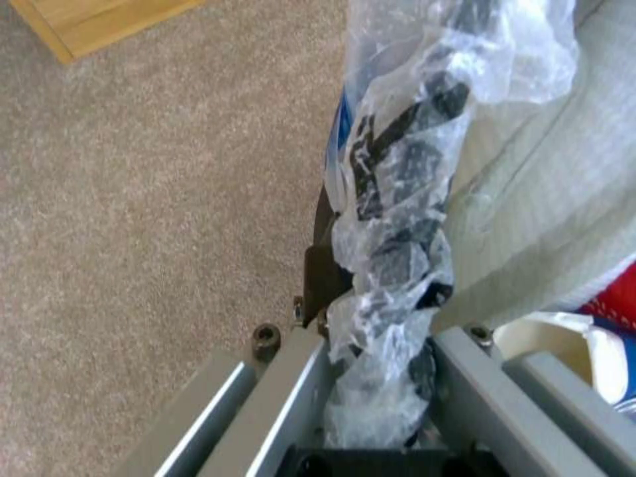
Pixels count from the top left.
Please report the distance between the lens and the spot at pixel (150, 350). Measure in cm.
38.6 centimeters
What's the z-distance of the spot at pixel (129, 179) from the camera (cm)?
41.8 centimeters
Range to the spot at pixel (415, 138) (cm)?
8.7 centimeters
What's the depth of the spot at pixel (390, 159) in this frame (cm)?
8.9 centimeters
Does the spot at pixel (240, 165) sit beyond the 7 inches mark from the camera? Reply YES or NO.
YES
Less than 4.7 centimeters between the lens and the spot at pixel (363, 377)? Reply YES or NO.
NO
